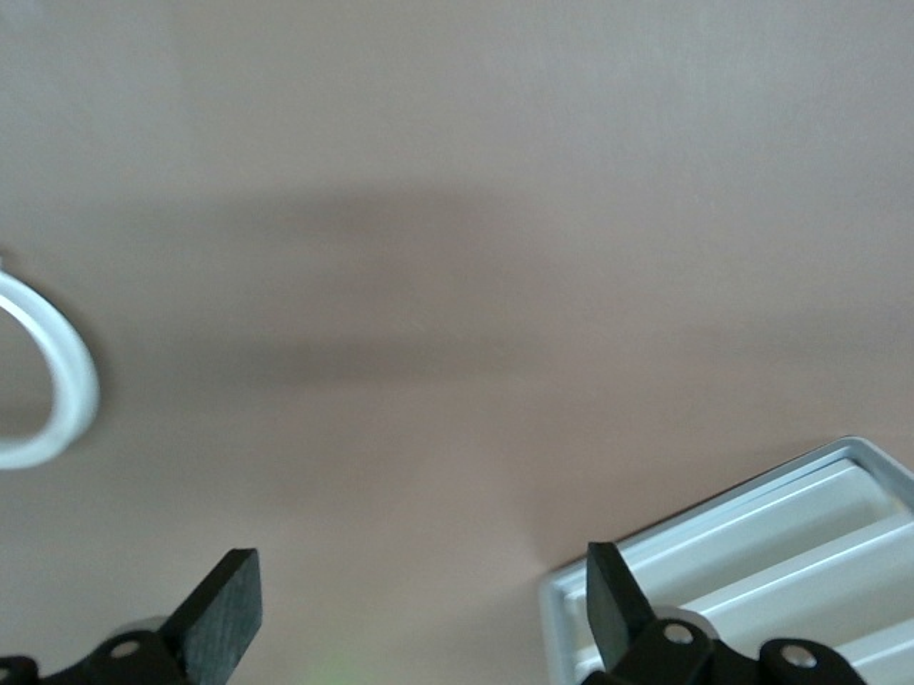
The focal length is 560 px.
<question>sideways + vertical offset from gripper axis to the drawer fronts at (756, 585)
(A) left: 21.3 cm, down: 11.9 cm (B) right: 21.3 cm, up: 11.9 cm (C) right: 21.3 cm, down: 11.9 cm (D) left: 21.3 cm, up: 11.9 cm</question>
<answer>(C)</answer>
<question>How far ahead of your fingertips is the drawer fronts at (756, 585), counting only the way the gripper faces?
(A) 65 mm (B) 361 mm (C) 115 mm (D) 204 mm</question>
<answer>(D)</answer>
